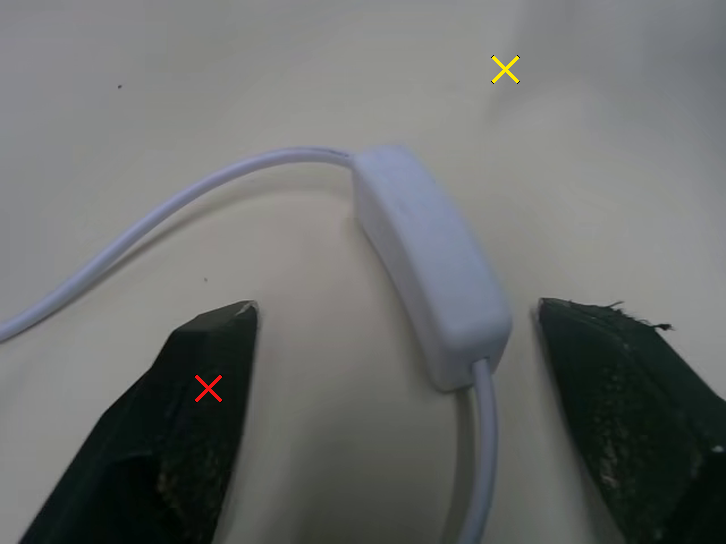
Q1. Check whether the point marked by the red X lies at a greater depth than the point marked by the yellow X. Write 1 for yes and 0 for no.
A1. 0

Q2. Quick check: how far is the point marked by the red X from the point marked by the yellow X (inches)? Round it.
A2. 7

